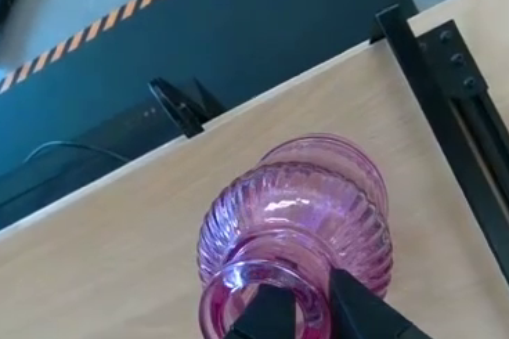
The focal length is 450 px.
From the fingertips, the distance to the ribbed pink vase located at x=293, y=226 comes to 2 cm.
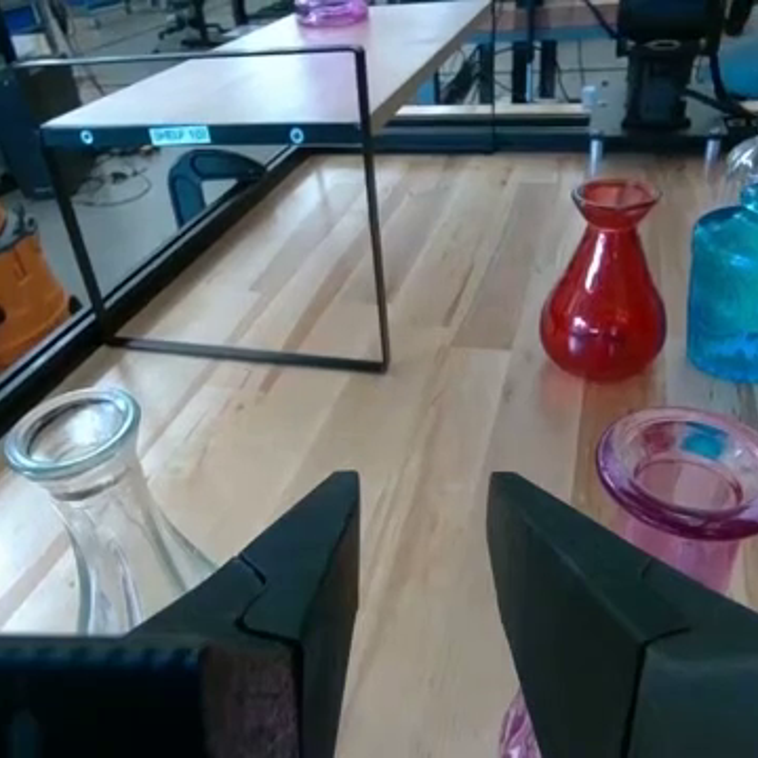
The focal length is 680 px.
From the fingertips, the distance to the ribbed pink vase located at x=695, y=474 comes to 6 cm.
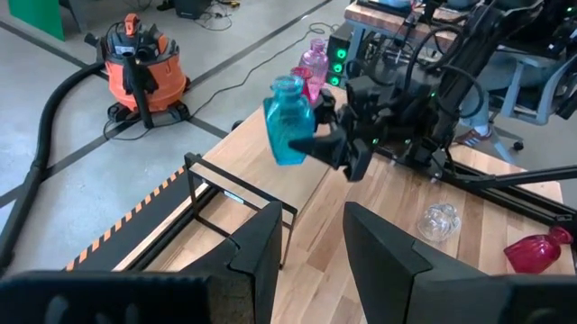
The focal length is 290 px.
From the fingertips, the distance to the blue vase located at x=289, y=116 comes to 30 cm.
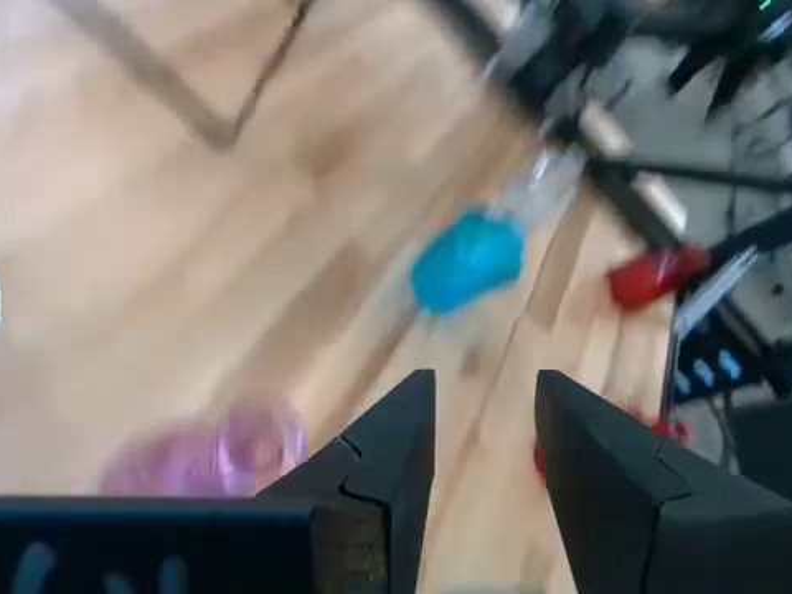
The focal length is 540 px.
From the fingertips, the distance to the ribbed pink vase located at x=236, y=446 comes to 12 cm.
